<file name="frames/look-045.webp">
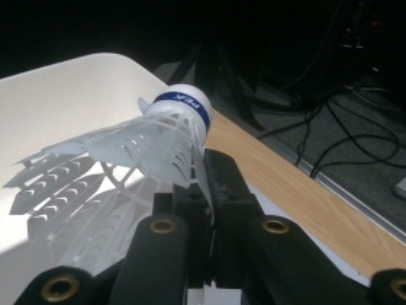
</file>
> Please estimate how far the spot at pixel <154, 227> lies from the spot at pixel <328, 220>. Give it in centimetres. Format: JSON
{"value_cm": 40}
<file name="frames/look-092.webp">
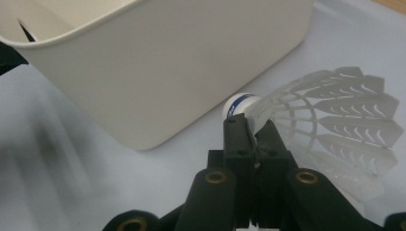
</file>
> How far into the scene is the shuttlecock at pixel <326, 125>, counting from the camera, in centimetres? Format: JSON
{"value_cm": 14}
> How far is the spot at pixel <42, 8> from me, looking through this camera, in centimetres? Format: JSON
{"value_cm": 27}
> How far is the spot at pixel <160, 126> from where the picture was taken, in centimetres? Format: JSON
{"value_cm": 23}
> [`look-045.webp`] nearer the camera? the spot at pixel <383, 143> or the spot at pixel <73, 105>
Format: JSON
{"value": "spot at pixel <73, 105>"}
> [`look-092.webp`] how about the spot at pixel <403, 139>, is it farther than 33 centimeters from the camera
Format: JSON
{"value": false}
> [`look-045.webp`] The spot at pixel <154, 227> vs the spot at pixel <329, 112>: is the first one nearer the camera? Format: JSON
{"value": true}
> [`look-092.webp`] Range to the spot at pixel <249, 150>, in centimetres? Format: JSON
{"value_cm": 8}
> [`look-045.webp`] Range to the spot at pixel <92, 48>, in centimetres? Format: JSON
{"value_cm": 132}
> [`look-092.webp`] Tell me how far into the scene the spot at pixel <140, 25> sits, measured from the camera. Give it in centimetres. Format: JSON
{"value_cm": 15}
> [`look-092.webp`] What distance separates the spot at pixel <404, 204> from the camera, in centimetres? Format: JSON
{"value_cm": 19}
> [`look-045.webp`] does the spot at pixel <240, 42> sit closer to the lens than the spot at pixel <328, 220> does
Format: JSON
{"value": false}
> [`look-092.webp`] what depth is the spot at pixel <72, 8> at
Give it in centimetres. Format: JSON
{"value_cm": 29}
